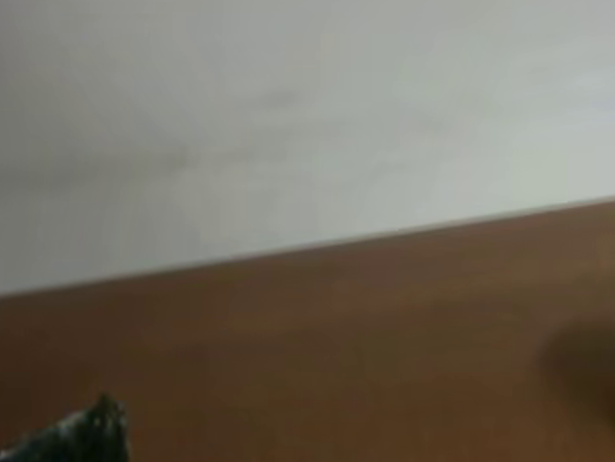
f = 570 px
Give the range difference of the spot at (300, 203) relative to the spot at (154, 380). Give it in cm. Return JSON.
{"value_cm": 14.8}
The spot at (420, 36) is how far from the camera (cm)? Return JSON.
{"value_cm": 56.0}
What distance is there between the spot at (420, 36) and the spot at (154, 380) (cm)? Return JSON.
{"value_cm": 40.0}
Estimate the camera's range to the spot at (355, 357). Give it in cm. Return JSON.
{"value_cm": 46.6}
the depth at the spot at (157, 390) (cm)? Return JSON.
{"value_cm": 48.1}
which one is more distant the spot at (490, 157) or the spot at (570, 392)
Return JSON.
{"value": "spot at (490, 157)"}
